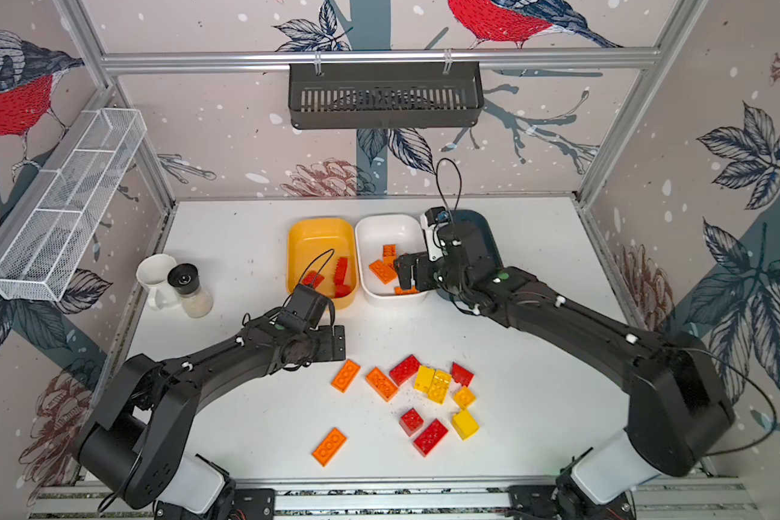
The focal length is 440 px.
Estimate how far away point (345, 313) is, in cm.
100.0
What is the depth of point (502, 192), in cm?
127.6
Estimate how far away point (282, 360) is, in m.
0.66
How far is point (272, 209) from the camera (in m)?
1.23
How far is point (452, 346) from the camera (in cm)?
94.7
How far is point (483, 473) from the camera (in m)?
0.79
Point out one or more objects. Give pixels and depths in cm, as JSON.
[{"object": "yellow lego brick", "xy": [465, 425], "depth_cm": 82.7}, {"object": "orange lego brick", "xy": [376, 378], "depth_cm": 89.8}, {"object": "small red lego brick", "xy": [411, 422], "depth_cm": 81.1}, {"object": "red lego brick", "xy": [429, 440], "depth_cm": 81.6}, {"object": "red lego brick pile", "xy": [400, 373], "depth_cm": 89.2}, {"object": "small yellow lego brick", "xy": [465, 397], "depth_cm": 86.8}]
